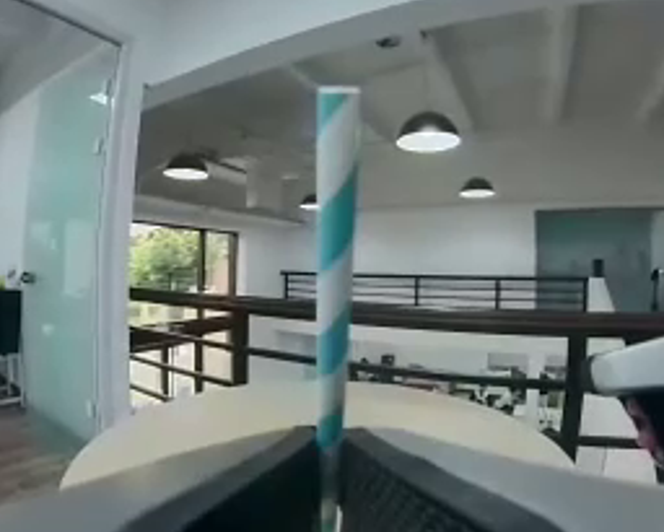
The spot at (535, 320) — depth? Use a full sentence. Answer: The z-distance from the camera to the spot at (535, 320) is 3.8 ft.
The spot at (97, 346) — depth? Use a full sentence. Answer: The z-distance from the camera to the spot at (97, 346) is 5.8 ft.
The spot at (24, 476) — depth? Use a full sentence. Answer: The z-distance from the camera to the spot at (24, 476) is 5.3 ft.
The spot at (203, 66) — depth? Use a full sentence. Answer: The z-distance from the camera to the spot at (203, 66) is 5.8 ft.
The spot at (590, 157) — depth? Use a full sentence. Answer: The z-distance from the camera to the spot at (590, 157) is 19.3 ft.
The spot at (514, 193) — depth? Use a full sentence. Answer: The z-distance from the camera to the spot at (514, 193) is 21.2 ft.
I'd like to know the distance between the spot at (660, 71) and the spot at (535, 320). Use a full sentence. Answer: As the crow flies, the spot at (660, 71) to the spot at (535, 320) is 17.2 ft.
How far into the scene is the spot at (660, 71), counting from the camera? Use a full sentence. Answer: From where the picture was taken, the spot at (660, 71) is about 12.7 ft away.
